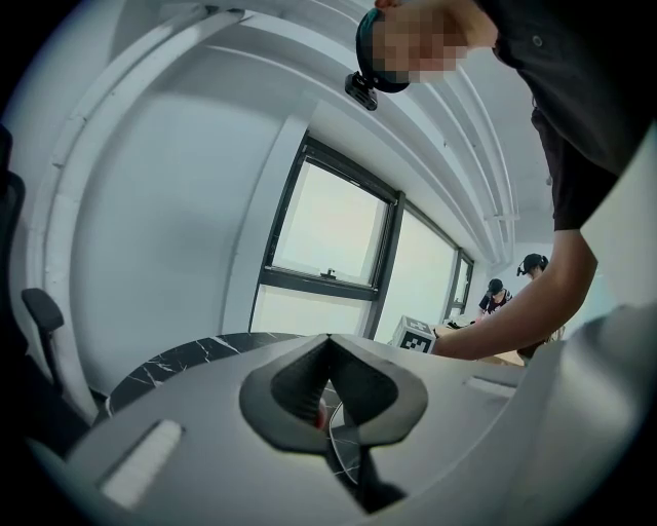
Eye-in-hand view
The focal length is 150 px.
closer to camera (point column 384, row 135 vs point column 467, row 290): Point column 384, row 135
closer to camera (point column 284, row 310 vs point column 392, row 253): Point column 284, row 310
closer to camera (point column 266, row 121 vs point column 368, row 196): Point column 266, row 121
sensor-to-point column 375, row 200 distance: 1.172 meters
